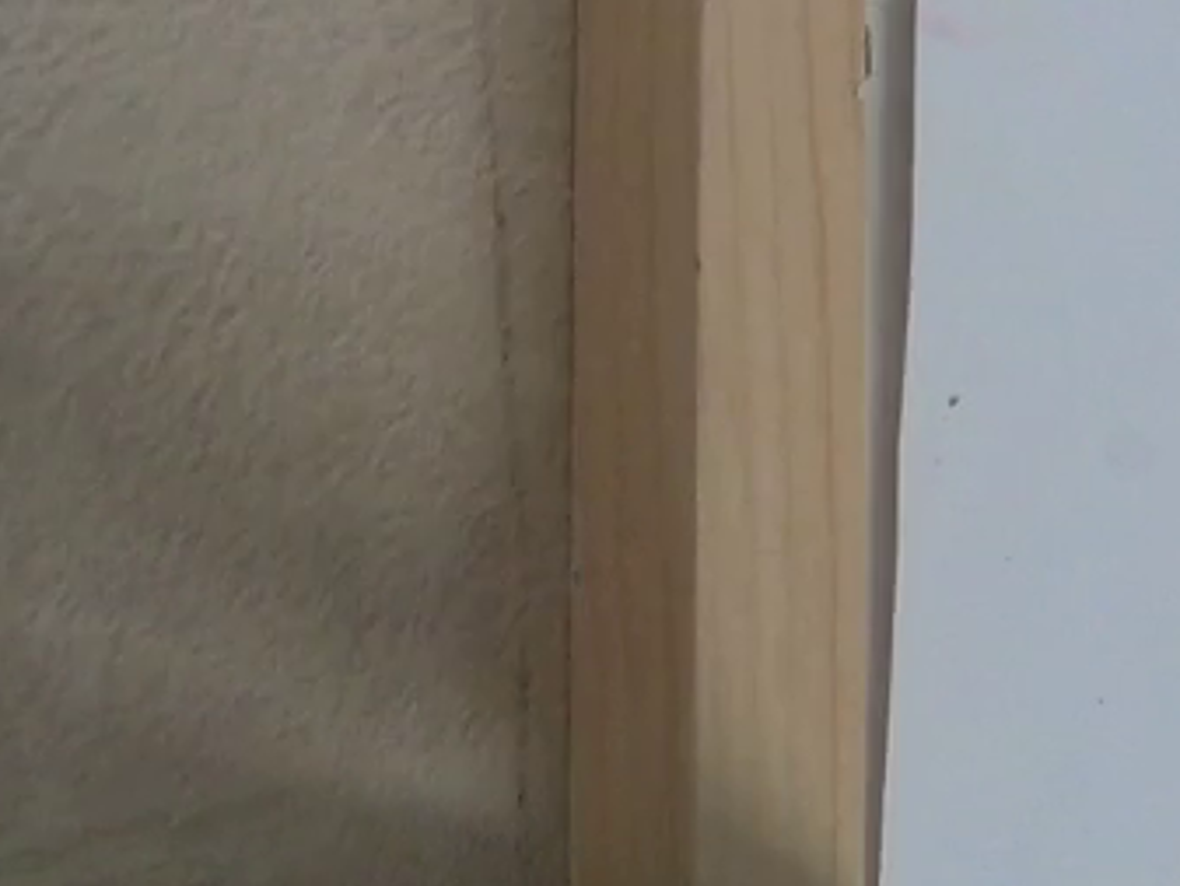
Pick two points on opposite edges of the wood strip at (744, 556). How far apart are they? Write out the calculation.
Actual size ≈ 2.0 cm
Opposite edges: (575, 556), (866, 556)
Size in pixels = 866 - 575 = 291 px
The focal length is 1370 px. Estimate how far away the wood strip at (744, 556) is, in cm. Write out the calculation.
Depth = focal length × actual size / size in pixels = 1370 × 2.0 / 291 = 9.4 cm
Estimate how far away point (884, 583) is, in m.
0.115
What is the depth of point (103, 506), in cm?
8.0
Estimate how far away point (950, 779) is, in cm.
12.0
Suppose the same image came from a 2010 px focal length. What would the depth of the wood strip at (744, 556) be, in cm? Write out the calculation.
Depth = focal length × actual size / size in pixels = 2010 × 2.0 / 291 = 13.8 cm
